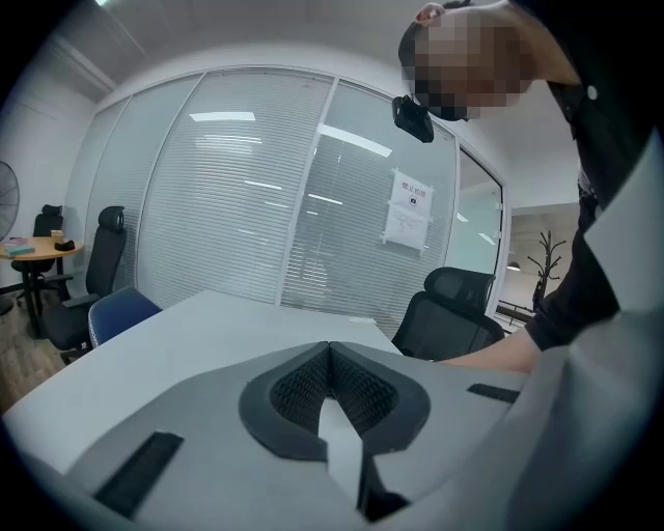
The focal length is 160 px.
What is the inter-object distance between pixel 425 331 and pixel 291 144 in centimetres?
119.7

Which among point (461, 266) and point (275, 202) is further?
point (461, 266)

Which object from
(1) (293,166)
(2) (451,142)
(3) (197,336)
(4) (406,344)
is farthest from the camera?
(2) (451,142)

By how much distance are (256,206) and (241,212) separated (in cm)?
9.0

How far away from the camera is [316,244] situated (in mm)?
847

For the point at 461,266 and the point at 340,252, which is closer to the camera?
the point at 340,252

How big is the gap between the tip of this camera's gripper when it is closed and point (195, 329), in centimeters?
64.7

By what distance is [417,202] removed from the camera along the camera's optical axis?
91.0 cm

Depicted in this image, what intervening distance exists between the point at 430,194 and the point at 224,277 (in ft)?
4.611

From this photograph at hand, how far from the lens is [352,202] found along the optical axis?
0.847m

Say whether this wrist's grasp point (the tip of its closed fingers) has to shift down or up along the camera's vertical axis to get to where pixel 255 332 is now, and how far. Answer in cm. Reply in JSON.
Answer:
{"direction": "down", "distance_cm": 21.7}

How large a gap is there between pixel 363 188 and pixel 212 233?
898 millimetres

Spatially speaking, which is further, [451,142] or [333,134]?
[451,142]

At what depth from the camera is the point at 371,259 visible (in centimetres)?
91.4

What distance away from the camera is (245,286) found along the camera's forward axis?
0.809 meters

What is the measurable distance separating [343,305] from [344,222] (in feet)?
1.597

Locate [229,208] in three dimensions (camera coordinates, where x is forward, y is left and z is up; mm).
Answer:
(737, 547, 318)

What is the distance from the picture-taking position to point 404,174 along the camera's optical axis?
2.854 feet

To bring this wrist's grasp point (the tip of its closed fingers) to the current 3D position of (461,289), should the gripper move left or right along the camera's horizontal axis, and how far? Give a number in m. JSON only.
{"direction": "right", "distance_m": 0.500}

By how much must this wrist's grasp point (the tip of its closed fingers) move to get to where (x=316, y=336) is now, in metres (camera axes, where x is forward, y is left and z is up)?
(0.577, 0.071, -0.267)

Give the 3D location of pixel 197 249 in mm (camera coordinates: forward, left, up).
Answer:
(730, 755, 102)

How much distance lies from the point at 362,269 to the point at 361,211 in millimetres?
340

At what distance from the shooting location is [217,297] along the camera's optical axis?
0.743 m

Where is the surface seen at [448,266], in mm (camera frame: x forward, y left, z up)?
(1022, -893, 10)

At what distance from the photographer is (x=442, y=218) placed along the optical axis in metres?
0.966

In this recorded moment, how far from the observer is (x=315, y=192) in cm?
80.6

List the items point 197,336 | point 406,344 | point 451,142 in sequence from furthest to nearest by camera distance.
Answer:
1. point 451,142
2. point 406,344
3. point 197,336
